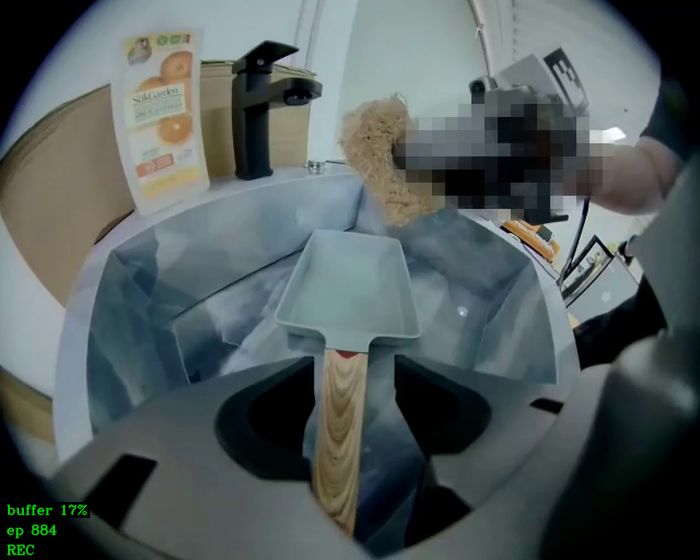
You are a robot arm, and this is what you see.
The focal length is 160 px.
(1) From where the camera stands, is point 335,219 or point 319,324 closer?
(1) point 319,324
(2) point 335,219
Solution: (1)
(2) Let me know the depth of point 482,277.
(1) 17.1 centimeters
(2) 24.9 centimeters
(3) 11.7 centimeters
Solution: (2)
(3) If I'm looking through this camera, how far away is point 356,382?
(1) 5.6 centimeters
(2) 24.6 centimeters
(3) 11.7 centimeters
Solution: (3)
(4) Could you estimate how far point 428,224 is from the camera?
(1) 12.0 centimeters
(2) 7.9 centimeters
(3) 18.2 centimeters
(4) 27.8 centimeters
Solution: (4)
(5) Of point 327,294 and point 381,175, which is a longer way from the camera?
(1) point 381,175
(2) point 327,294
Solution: (2)
